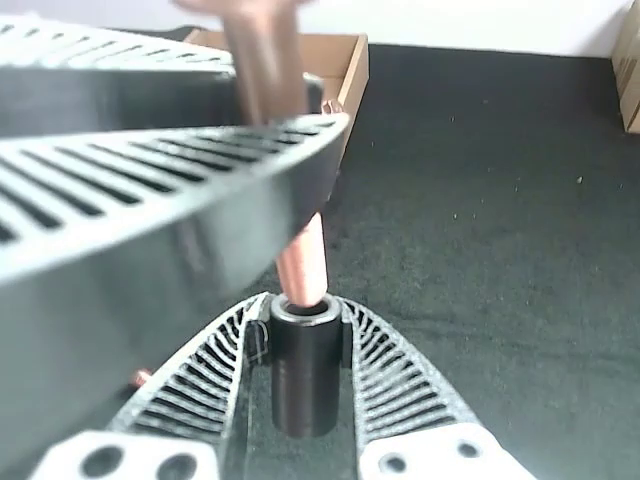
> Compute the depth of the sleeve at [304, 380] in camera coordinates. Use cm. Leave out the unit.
11.8
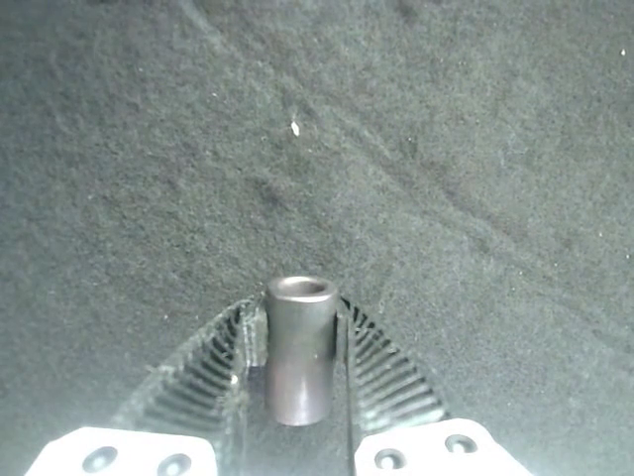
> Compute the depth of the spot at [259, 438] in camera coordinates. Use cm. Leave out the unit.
13.7
